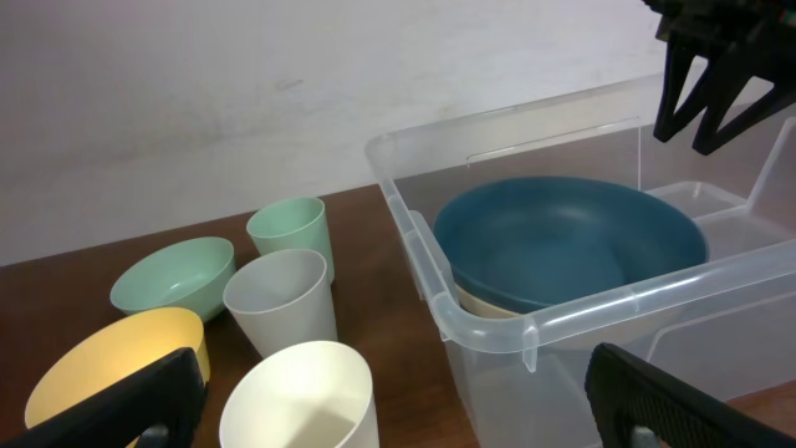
Q: With pixel x increasing to the right, is the yellow bowl seen at (151, 334)'s x-coordinate minus the image centre's x negative or positive?
A: negative
Q: Dragging the white cup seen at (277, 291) to the left in the image: away from the centre or toward the centre?
A: away from the centre
Q: Suppose the image is cut down the middle and the two halves trade places. Would the white cup then sit in the left-hand half?
A: no
